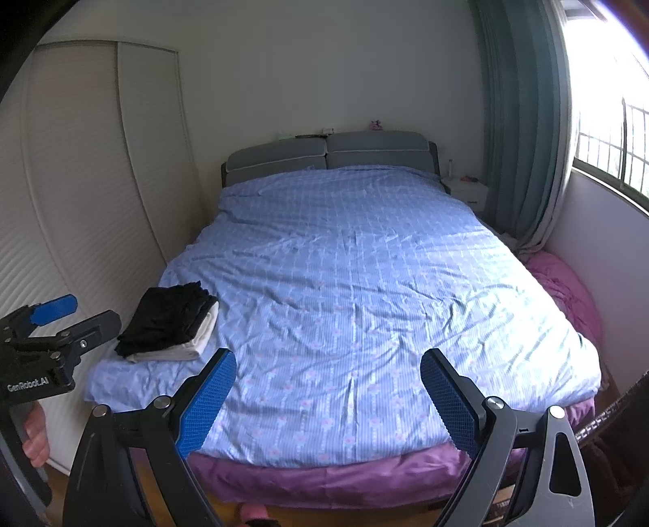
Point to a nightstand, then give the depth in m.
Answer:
[467,191], 1.953 m

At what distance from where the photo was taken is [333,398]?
514mm

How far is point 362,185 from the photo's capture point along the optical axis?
1601mm

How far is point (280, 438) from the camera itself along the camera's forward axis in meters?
0.45

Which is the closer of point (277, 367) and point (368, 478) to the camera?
point (368, 478)

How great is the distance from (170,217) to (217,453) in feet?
6.66

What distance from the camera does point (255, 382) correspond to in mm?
561

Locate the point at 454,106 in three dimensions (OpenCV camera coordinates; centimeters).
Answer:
(117.8, -159.3, 168.8)

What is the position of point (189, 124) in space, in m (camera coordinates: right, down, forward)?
(-1.403, -1.563, 1.886)

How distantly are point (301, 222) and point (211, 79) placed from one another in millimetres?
1937

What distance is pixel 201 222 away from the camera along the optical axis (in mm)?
2372

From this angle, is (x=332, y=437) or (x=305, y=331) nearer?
(x=332, y=437)

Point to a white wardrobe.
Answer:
(81, 183)

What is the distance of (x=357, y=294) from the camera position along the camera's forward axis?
77.0 cm

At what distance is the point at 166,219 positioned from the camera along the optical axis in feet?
5.83

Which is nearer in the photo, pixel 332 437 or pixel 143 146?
pixel 332 437

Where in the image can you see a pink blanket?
(568, 288)

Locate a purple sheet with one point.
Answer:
(325,483)

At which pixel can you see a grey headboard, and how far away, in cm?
(329, 154), 186.8 cm

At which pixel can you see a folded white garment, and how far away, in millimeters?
(195, 345), 621 millimeters

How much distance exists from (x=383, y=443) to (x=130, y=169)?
2.10m

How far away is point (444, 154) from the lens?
1994 millimetres

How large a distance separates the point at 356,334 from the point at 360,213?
79.9cm
